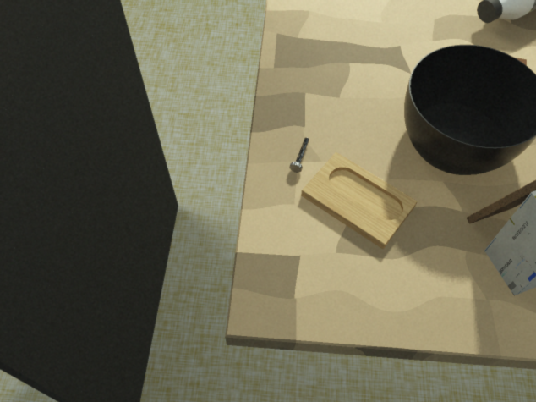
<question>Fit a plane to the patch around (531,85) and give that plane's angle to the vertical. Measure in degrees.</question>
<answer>About 2°</answer>
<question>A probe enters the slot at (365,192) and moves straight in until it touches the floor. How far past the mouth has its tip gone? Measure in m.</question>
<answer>About 0.006 m</answer>
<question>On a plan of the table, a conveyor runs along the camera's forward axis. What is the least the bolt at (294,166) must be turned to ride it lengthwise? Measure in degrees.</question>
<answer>About 19°</answer>
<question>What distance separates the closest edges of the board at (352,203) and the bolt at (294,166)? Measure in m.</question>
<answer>About 0.017 m</answer>
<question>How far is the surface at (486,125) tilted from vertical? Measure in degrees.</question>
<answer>About 90°</answer>
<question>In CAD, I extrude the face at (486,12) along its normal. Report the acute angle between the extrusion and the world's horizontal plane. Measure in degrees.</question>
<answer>About 0°</answer>
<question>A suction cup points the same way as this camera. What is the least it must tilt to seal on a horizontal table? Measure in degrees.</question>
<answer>About 31°</answer>
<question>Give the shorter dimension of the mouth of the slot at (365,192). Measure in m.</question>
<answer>About 0.033 m</answer>
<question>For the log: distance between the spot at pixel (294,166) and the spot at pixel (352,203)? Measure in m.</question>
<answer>About 0.077 m</answer>
